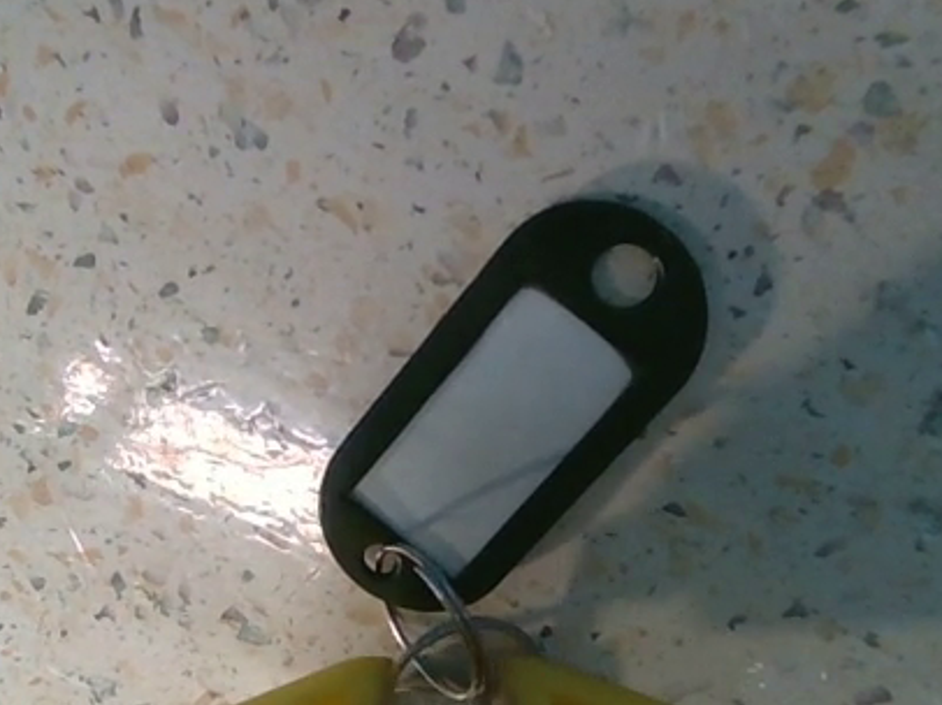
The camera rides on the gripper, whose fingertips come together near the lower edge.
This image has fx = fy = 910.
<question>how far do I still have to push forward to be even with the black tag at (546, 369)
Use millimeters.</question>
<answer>The black tag at (546, 369) is 13 mm ahead.</answer>
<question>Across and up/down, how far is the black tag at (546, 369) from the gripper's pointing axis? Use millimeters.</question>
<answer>Move the gripper 10 mm right and 32 mm up.</answer>
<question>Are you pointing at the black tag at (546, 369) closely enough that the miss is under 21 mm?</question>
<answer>No.</answer>
